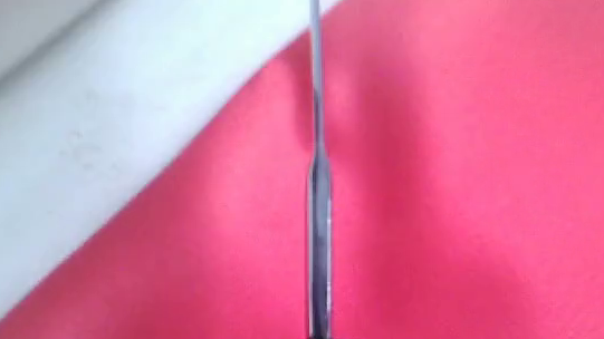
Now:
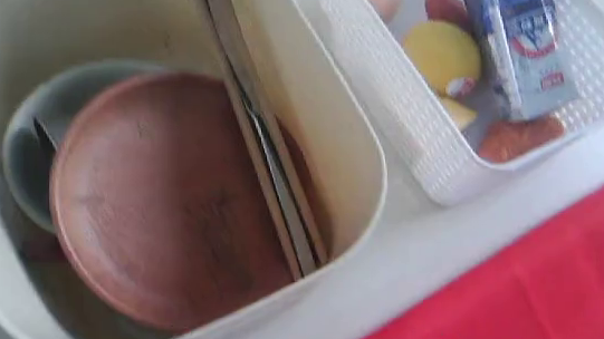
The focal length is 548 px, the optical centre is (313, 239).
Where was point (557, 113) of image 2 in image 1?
out of view
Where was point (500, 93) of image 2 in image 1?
out of view
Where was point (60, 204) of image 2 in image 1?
out of view
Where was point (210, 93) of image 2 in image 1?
out of view
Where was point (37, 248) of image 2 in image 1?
out of view
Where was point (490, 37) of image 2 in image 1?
out of view
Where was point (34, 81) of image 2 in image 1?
out of view
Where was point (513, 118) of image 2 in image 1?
out of view
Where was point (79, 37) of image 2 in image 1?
out of view
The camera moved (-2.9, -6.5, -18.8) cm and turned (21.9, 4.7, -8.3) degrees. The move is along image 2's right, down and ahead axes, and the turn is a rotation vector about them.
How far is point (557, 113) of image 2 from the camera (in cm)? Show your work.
Match in image 1: out of view, so can't triangulate
Depth: about 40.4 cm
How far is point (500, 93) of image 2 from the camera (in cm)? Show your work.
Match in image 1: out of view, so can't triangulate
Depth: about 39.8 cm
